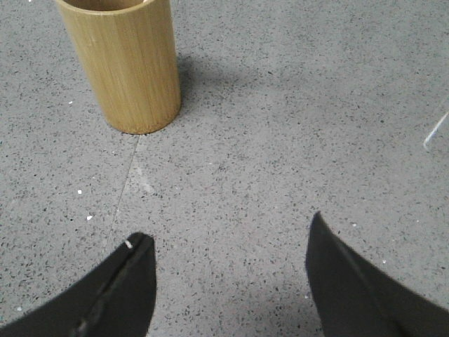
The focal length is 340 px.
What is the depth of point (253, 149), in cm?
32.9
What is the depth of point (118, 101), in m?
0.297
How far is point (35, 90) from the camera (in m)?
0.367
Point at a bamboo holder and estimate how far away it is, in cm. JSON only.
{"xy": [122, 38], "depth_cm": 24.5}
